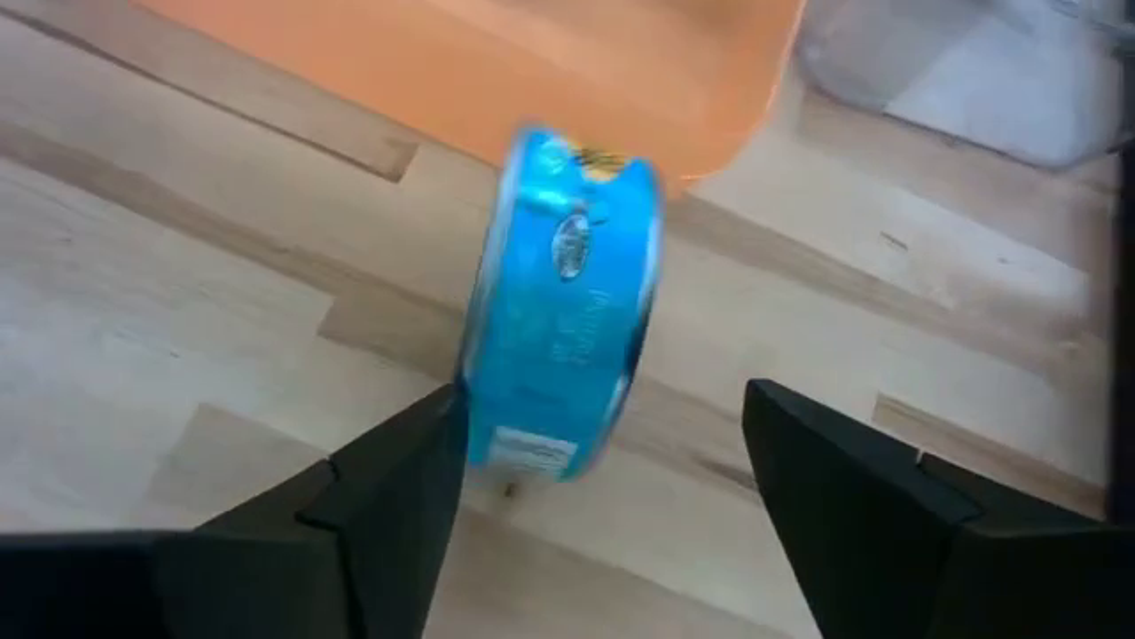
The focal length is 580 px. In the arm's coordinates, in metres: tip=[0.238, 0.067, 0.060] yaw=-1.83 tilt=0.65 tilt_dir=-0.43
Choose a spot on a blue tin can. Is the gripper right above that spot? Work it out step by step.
Blue tin can: at (564, 302)
Going straight down, the gripper lands at: (619, 412)
Offset right in the picture ≈ -0.012 m
Offset up in the picture ≈ 0.018 m
Picture right, in the arm's axes = (cos(yaw), sin(yaw)) = (cos(-1.83), sin(-1.83)) = (-0.256, -0.967)
Picture up, in the arm's axes = (-sin(yaw), cos(yaw)) = (0.967, -0.256)
Move = offset right · picture right + offset up · picture up = -0.012 · (-0.256, -0.967) + 0.018 · (0.967, -0.256) = (0.020, 0.007) m
Goal = tip + move = (0.238, 0.067) + (0.020, 0.007) = (0.258, 0.074) m
Length of the move = √(0.020² + 0.007²) = 0.021 m
Lined up (within 0.02 m)? 0.021 ≥ 0.02, so no
